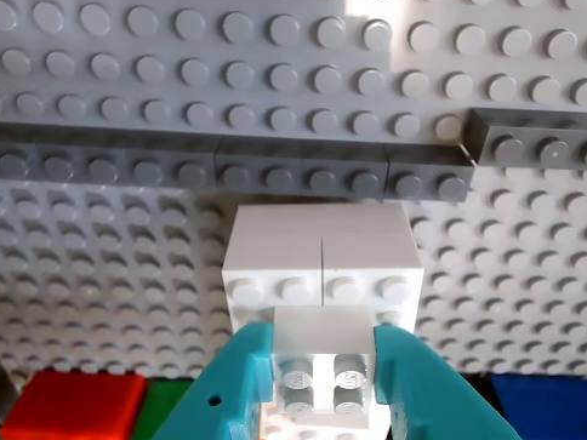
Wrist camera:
| the spot at pixel 280,276 camera range (inches) | 2.9 |
| farther item, the thin dark grey frame strip located at 214,167 vs the spot at pixel 21,236 | spot at pixel 21,236 |
| the large grey studded baseplate located at 274,45 camera depth (inches) | 3.1 |
| Distance (the spot at pixel 496,47, the spot at pixel 280,276) (inches) | 2.1 |
